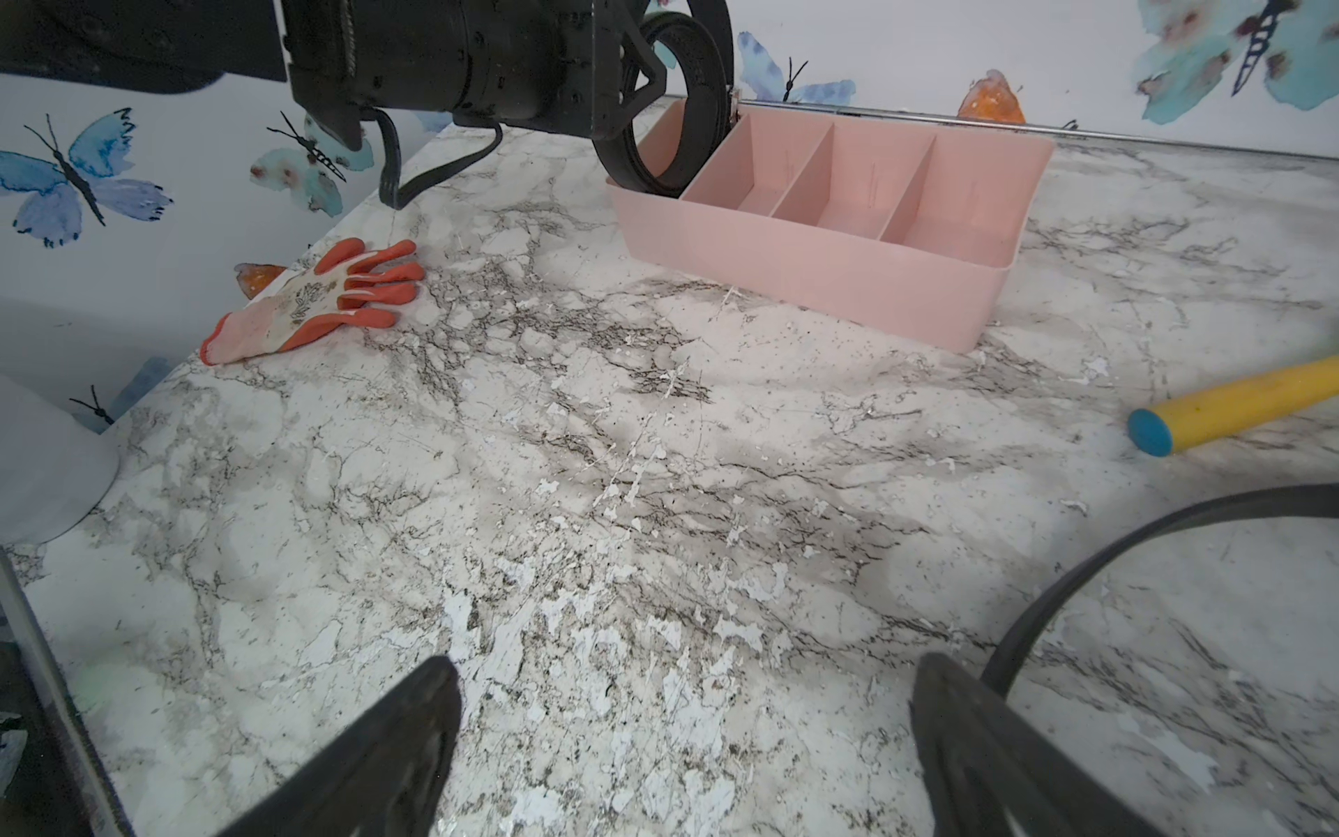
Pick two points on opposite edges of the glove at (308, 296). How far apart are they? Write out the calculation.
Real span ≈ 21.7 cm
Endpoints: (225, 316), (423, 270)
Span in pixels = √((423 - 225)² + (316 - 270)²) = 203 px
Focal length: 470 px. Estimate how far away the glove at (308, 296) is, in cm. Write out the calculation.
Distance from the camera = focal length × real span / span in pixels = 470 × 21.7 / 203 = 50.2 cm
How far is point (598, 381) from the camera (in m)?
0.364
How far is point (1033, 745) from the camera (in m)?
0.070
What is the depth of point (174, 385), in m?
0.479
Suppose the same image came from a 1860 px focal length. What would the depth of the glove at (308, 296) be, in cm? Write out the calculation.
Distance from the camera = focal length × real span / span in pixels = 1860 × 21.7 / 203 = 198.8 cm
